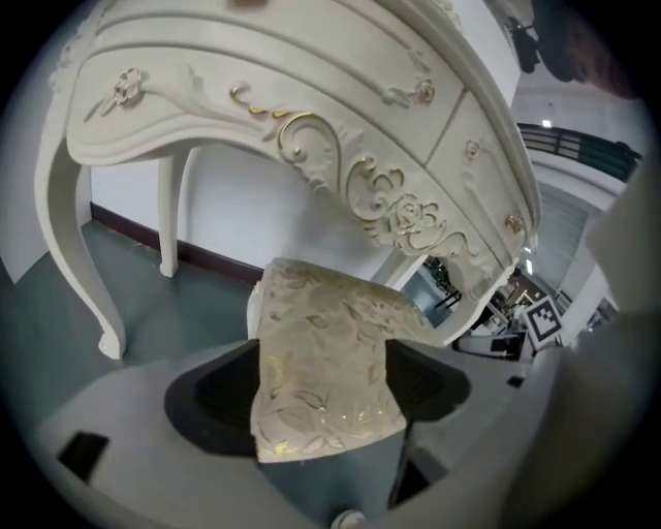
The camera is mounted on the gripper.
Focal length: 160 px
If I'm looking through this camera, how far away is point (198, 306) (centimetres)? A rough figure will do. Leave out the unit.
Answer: 48
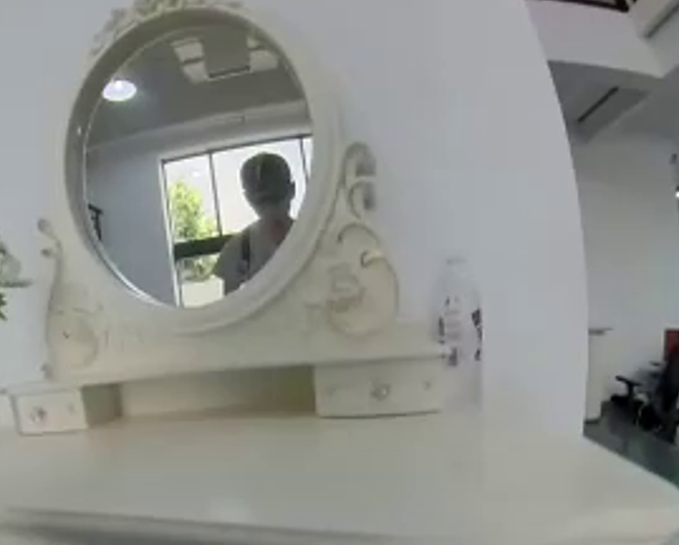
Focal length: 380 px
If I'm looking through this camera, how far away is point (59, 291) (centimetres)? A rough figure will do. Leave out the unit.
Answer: 62
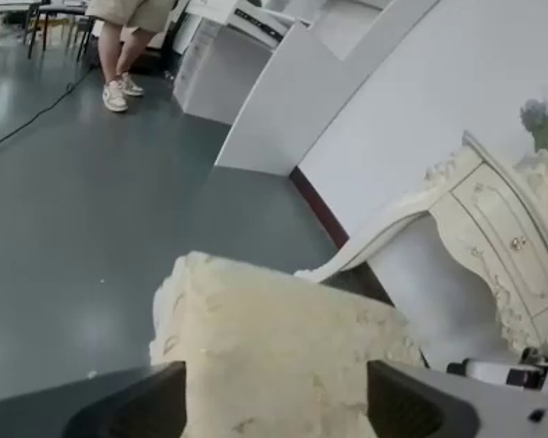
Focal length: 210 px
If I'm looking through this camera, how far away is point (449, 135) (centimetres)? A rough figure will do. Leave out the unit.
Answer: 78
